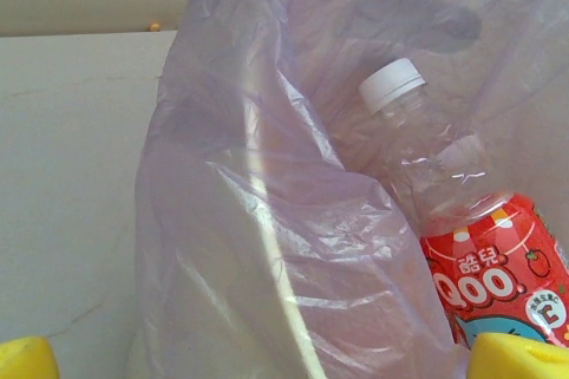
Question: how far ahead of the gripper tips is the Qoo-labelled bottle at 489,259 along its axis
Reply in plain English.
Answer: Counting only the direction the gripper points, the Qoo-labelled bottle at 489,259 is ahead of the jaw tips by 0.105 m.

Question: Based on this wrist cam shot, is the Qoo-labelled bottle at 489,259 left of where the TCP is now? Write 1 for yes and 0 for no.
Answer: 0

